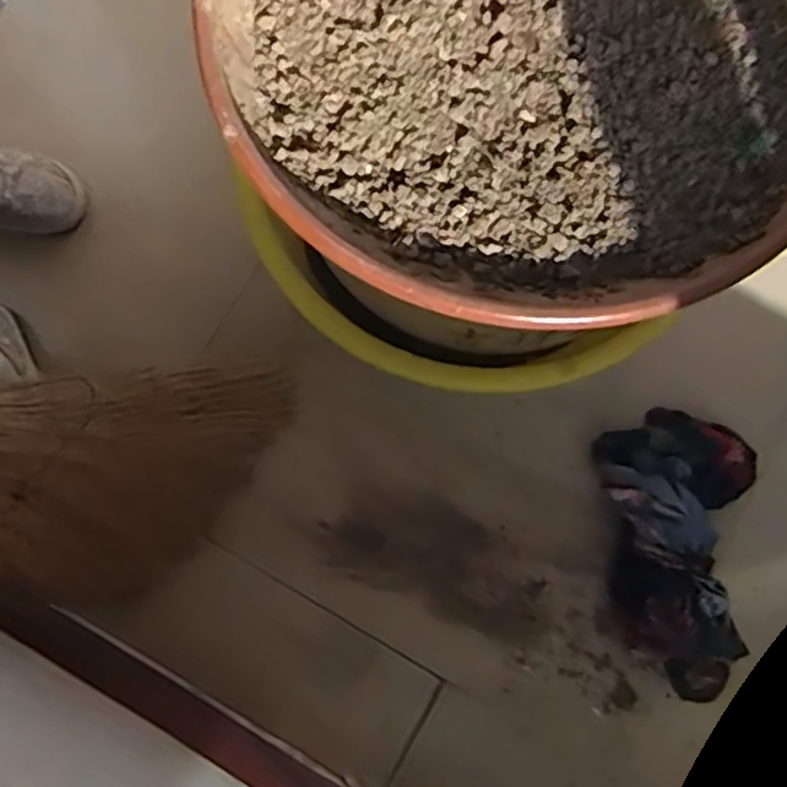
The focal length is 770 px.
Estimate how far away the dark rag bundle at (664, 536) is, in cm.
79.4
